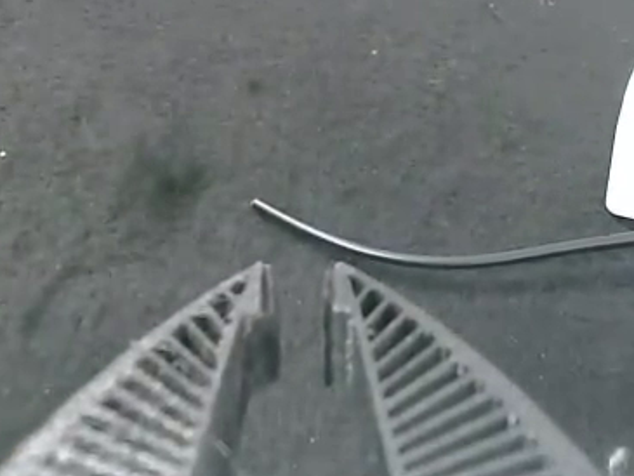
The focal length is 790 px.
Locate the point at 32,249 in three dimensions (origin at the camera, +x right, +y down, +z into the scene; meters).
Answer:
(-0.079, 0.003, 0.225)

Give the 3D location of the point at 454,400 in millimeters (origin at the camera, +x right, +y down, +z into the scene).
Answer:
(18, 21, 104)

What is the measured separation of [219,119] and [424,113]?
0.208 ft

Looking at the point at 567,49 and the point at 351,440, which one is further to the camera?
the point at 567,49

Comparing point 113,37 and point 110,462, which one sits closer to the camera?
point 110,462

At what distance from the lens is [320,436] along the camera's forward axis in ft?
0.635

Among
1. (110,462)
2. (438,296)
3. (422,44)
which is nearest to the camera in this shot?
(110,462)

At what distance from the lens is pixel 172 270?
0.219m

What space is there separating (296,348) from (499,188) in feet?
0.243

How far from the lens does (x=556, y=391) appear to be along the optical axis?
0.194 meters

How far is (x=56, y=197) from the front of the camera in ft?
0.765

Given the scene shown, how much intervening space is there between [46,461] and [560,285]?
0.150 meters

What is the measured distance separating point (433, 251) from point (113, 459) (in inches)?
5.37

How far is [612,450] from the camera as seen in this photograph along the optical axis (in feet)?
0.612

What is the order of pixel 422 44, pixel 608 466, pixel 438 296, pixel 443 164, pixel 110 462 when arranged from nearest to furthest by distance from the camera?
1. pixel 110 462
2. pixel 608 466
3. pixel 438 296
4. pixel 443 164
5. pixel 422 44

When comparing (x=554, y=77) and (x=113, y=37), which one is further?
(x=113, y=37)

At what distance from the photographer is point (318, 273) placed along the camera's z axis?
0.215m

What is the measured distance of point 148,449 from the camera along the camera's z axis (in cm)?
9.5

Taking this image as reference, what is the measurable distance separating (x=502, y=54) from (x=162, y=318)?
134 millimetres

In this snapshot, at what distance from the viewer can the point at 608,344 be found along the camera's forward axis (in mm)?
199

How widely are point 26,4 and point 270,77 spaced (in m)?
0.094

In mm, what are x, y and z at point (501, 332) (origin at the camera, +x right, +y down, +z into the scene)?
(47, 24, 203)

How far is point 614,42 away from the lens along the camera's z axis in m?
0.248
